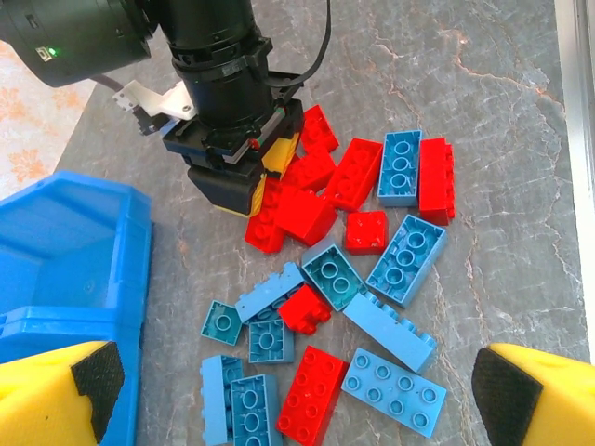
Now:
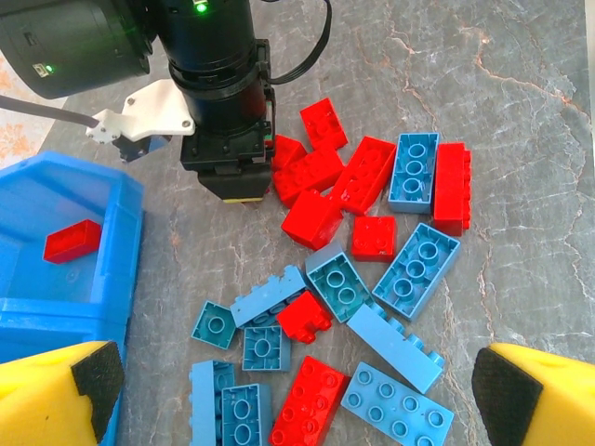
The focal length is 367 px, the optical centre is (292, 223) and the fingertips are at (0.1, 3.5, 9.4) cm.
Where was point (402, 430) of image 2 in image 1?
[398, 408]
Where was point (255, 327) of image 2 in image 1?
[259, 322]
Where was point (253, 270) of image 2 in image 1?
[256, 271]
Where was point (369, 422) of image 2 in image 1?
[368, 402]
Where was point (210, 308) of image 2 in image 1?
[217, 307]
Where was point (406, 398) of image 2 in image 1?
[401, 378]
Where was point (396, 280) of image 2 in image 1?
[388, 269]
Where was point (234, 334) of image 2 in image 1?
[241, 330]
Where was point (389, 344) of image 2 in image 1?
[382, 328]
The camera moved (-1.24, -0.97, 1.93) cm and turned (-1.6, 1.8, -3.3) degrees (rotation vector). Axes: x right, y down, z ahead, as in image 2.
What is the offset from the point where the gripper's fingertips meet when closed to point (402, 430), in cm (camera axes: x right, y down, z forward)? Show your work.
Same point in image 1: (398, 408)
Lens distortion: small
Without the rotation = (398, 408) rotated by (1.6, -1.8, 3.3) degrees = (374, 399)
Shift in y = 399 - 430 = -31 px
Pixels from centre = 399 - 223 = 176 px
Depth = (focal length · move down - pixels from centre · move ahead) / shift = (367 · (-0.97) - 176 · 1.93) / (-31) = (-355.99 - 339.68) / (-31) = -695.67 / (-31) = 22.4 cm
Right of the camera = (x - centre x) · depth / focal length = (402 - 292) · 22.4 / 367 = 6.7 cm
Down from the camera = (y - centre y) · depth / focal length = (430 - 223) · 22.4 / 367 = 12.6 cm
Offset = (right, down, depth) - fingertips = (6.7, 12.6, 22.4) - (0.1, 3.5, 9.4) = (6.6, 9.1, 13.0) cm
Between the fingers? no
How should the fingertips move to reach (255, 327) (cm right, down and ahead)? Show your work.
Same point in image 1: (259, 322)
Lens distortion: small
Without the rotation = (259, 322) rotated by (1.6, -1.8, 3.3) degrees = (242, 309)
Shift in y = 309 - 327 = -18 px
Pixels from centre = 309 - 223 = 86 px
Depth = (focal length · move down - pixels from centre · move ahead) / shift = (367 · (-0.97) - 86 · 1.93) / (-18) = (-355.99 - 165.98) / (-18) = -521.97 / (-18) = 29.0 cm
Right of the camera = (x - centre x) · depth / focal length = (255 - 292) · 29.0 / 367 = -2.9 cm
Down from the camera = (y - centre y) · depth / focal length = (327 - 223) · 29.0 / 367 = 8.2 cm
Offset = (right, down, depth) - fingertips = (-2.9, 8.2, 29.0) - (0.1, 3.5, 9.4) = (-3.0, 4.7, 19.6) cm
Between the fingers? no
